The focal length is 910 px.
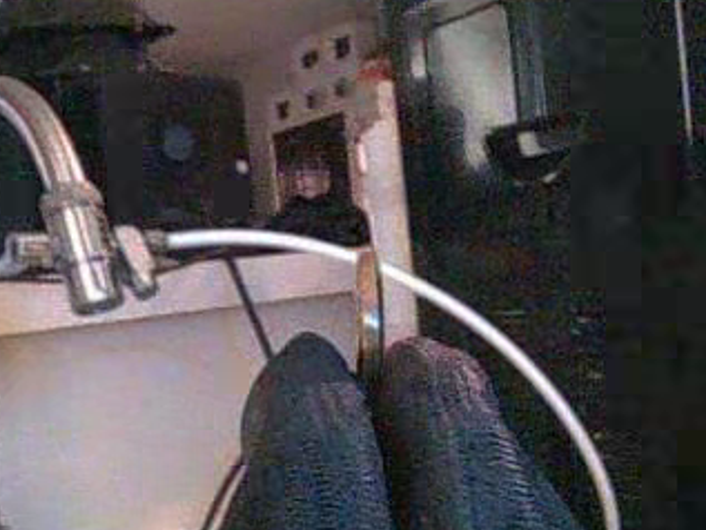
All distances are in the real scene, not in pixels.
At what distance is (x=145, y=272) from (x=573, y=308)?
28.3cm

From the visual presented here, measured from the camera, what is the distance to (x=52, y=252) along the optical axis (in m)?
0.373

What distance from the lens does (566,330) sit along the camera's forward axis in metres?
0.562

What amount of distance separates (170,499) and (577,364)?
32.0cm

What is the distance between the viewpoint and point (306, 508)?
0.066 metres

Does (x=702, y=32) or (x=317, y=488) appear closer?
(x=317, y=488)

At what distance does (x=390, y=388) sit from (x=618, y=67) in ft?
1.538

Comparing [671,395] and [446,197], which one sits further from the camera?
[446,197]

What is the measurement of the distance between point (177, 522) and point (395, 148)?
32.7 centimetres

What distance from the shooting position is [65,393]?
61.6 cm

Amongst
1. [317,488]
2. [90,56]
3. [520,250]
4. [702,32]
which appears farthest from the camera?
[90,56]

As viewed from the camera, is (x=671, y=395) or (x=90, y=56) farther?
(x=90, y=56)

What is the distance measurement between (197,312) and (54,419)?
142 millimetres

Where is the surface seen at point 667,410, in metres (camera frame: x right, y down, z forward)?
(0.177, 0.084, 0.515)

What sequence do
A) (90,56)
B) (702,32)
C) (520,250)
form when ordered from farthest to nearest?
(90,56) > (520,250) > (702,32)

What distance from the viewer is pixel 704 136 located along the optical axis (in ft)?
1.593

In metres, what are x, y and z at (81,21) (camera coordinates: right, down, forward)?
(-0.225, -0.201, 0.743)

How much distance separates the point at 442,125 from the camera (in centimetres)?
62.9

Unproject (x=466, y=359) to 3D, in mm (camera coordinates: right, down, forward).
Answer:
(12, 10, 93)

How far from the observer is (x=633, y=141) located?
20.32 inches

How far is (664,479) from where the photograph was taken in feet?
1.707

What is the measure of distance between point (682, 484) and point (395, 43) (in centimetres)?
35.2

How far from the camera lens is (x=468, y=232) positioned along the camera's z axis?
620 millimetres
